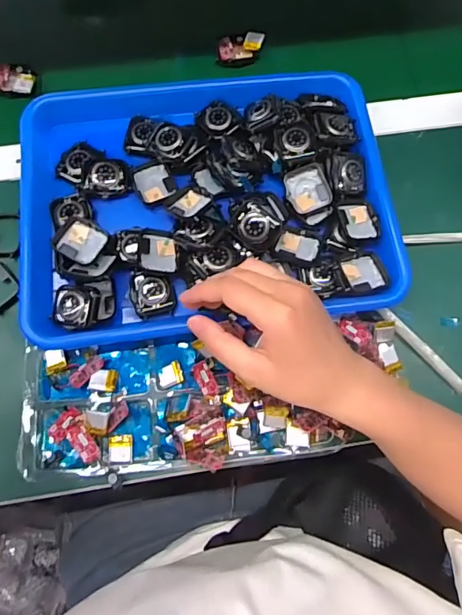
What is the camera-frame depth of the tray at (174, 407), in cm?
38.6
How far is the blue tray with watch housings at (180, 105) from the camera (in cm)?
43.1
